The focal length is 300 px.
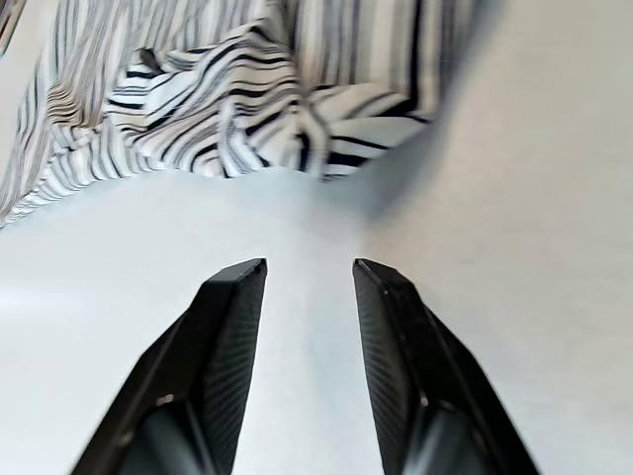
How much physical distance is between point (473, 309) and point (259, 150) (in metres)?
0.095

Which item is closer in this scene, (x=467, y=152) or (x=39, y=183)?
(x=467, y=152)

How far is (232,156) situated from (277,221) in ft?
0.111

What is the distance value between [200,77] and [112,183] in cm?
11.8

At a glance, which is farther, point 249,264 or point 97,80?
point 97,80

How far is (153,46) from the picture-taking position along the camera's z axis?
8.62 inches

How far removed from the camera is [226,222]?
156 mm

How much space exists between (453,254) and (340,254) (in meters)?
0.041

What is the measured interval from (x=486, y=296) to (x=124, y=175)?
0.779ft

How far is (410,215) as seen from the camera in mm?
108

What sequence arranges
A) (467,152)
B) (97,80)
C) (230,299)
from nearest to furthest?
(230,299) < (467,152) < (97,80)

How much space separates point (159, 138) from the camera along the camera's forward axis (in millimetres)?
172

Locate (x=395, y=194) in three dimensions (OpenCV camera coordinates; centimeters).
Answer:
(2.8, -2.2, 11.2)

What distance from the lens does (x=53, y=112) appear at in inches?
11.35

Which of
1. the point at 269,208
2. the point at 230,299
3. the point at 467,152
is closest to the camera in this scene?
the point at 230,299

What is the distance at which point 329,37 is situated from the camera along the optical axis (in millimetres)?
127

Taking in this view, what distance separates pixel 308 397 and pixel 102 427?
60 mm

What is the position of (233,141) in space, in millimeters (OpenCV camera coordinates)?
(-36, -48, 126)

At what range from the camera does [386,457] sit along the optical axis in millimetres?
68

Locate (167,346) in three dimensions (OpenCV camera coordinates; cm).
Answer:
(-3.1, 1.9, 6.1)

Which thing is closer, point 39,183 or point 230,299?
point 230,299

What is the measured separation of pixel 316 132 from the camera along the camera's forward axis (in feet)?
0.333

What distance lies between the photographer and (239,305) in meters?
0.069
